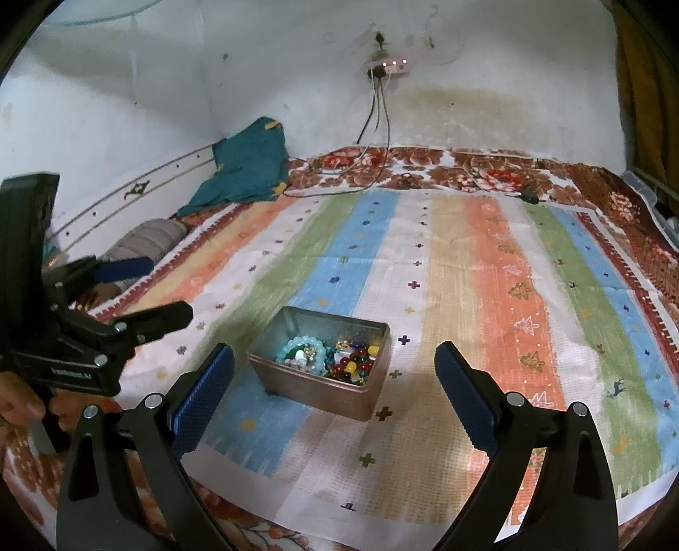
Compute the depth of the surface at 214,256 in camera coordinates. (in mm) A rough figure will do. Write numbers in words.
Six hundred twenty-four millimetres
So how far away from us is the open silver metal tin @ 323,392 in this picture, in mm? A rough figure will do. Write numbers in words.
Two hundred forty-five millimetres
Which one is closer up, the striped cloth @ 488,276 or the teal garment @ 251,170?
The striped cloth
What's the distance from my viewpoint to the surface at 343,442, in mm? A rough figure will do. Write numbers in words.
Two hundred thirty millimetres
From the camera's point of view, how much farther is the surface at 248,84 than the wall power strip @ 393,66, in mm? A rough figure will do. Write numbers in words.
Two hundred sixty-one millimetres
